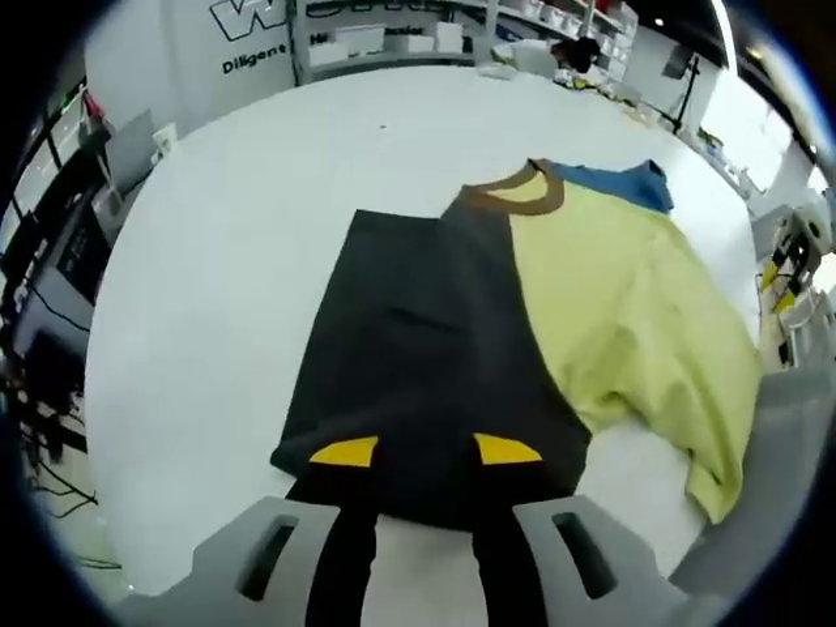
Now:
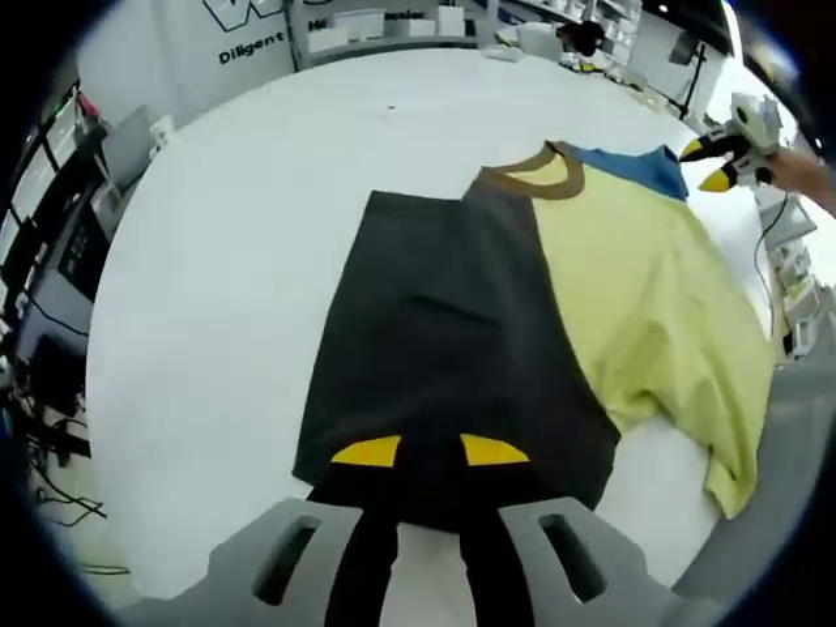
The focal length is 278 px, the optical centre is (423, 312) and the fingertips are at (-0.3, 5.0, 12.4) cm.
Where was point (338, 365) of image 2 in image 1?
[321, 370]
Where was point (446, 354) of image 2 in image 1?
[418, 359]
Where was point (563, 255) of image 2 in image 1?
[537, 268]
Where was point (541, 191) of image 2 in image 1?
[519, 207]
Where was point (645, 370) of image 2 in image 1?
[614, 373]
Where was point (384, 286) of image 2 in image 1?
[364, 298]
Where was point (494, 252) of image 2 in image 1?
[468, 267]
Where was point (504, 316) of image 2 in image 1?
[476, 326]
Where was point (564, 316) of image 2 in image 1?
[534, 325]
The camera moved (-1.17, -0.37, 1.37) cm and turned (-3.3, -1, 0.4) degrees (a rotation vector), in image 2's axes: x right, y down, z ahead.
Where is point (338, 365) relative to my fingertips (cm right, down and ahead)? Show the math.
In image 1: (321, 370)
Lens distortion: too large to triangulate
Depth by eye ~ 14.1 cm
Right of the camera ~ -4.5 cm
Down from the camera ~ 2.8 cm
Offset = (right, down, depth) - fingertips = (-4.5, 2.8, 14.1) - (-0.3, 5.0, 12.4) = (-4.2, -2.2, 1.7) cm
Between the fingers? no
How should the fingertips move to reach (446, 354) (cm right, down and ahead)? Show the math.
In image 1: (418, 359)
Lens distortion: small
Without the rotation = (418, 359) rotated by (3.3, 1, -0.4) degrees = (423, 343)
Shift in x = 423 - 446 = -23 px
Pixels from centre = 423 - 423 = 0 px
Depth = (focal length * move right - pixels from centre * move ahead) / shift = (278 * (-1.17) - 0 * 1.37) / (-23) = (-325.26 - 0) / (-23) = -325.26 / (-23) = 14.1 cm
Right of the camera = (x - centre x) * depth / focal length = (446 - 423) * 14.1 / 278 = 1.2 cm
Down from the camera = (y - centre y) * depth / focal length = (354 - 312) * 14.1 / 278 = 2.1 cm
Offset = (right, down, depth) - fingertips = (1.2, 2.1, 14.1) - (-0.3, 5.0, 12.4) = (1.5, -2.9, 1.7) cm
Between the fingers? no
